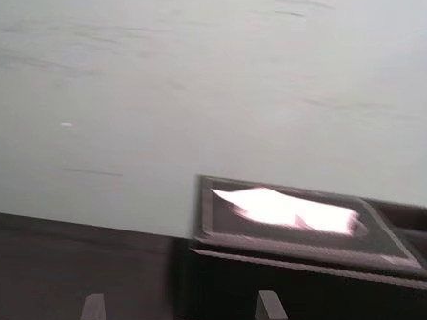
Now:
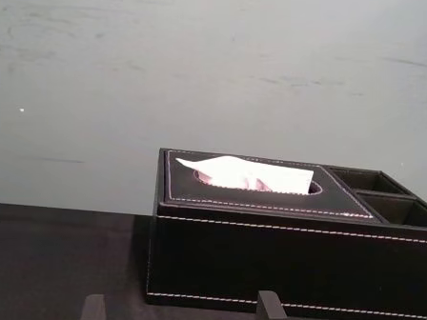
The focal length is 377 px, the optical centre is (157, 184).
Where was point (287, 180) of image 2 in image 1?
[327, 218]
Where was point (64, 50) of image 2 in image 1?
[108, 68]
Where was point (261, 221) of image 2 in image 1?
[295, 260]
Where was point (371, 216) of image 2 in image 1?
[412, 260]
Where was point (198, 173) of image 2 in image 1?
[233, 206]
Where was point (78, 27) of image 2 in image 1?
[122, 46]
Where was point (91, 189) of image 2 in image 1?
[128, 202]
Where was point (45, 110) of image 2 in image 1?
[87, 124]
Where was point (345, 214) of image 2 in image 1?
[385, 257]
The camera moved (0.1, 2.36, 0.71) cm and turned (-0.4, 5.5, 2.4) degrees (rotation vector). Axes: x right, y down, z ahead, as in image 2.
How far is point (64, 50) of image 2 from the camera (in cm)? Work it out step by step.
In image 1: (108, 68)
Lens distortion: small
Without the rotation = (108, 68) rotated by (0.4, -5.5, -2.4) degrees = (65, 66)
Parallax in y = 66 − 50 = 16 px
Pixels from centre = 66 − 184 = -118 px
Depth = (focal length × move down − pixels from centre × move ahead) / parallax = (377 × 2.36 − (-118) × 0.71) / 16 = (889.72 − (-83.78)) / 16 = 973.5 / 16 = 60.8 cm
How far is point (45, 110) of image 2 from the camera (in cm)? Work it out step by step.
In image 1: (87, 124)
Lens distortion: small
Without the rotation = (87, 124) rotated by (0.4, -5.5, -2.4) degrees = (46, 124)
Parallax in y = 124 − 110 = 14 px
Pixels from centre = 124 − 184 = -60 px
Depth = (focal length × move down − pixels from centre × move ahead) / parallax = (377 × 2.36 − (-60) × 0.71) / 14 = (889.72 − (-42.6)) / 14 = 932.32 / 14 = 66.6 cm
